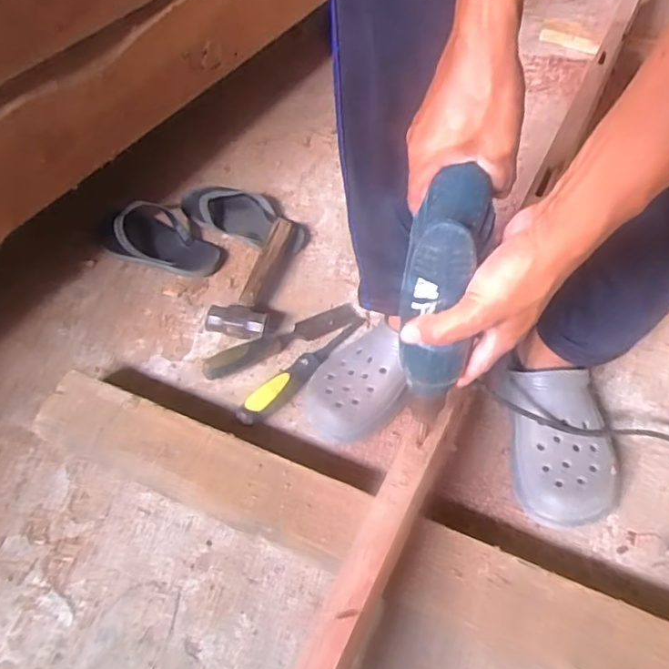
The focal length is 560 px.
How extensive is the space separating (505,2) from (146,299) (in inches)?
27.63

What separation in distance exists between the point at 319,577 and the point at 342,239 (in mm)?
557

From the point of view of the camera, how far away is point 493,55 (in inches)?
13.63

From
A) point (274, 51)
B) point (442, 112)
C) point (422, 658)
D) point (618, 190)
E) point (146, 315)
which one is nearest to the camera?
point (618, 190)

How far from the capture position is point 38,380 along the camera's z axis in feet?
2.64

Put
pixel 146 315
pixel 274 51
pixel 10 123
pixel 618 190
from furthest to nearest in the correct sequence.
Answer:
1. pixel 274 51
2. pixel 146 315
3. pixel 10 123
4. pixel 618 190

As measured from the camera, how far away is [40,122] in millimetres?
763

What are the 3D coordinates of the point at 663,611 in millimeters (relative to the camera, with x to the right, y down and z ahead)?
(332, 279, 568)

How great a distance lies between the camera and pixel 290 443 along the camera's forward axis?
0.69m

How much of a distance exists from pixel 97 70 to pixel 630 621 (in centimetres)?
95.1

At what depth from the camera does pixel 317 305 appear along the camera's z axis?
0.86m

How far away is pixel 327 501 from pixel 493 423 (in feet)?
0.81

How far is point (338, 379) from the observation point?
71.1 cm

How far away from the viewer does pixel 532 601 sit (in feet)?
1.80

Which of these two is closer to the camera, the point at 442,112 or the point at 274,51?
the point at 442,112

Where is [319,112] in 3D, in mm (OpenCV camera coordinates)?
(-33, -496, 1243)

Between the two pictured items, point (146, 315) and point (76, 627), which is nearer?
point (76, 627)

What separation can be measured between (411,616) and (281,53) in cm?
123.8

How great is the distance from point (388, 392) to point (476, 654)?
0.29 meters

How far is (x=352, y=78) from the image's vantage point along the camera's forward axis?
0.51 metres

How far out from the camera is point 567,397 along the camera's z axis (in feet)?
2.11

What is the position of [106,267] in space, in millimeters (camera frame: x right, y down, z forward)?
(-387, -114, 944)

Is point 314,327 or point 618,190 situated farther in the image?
point 314,327
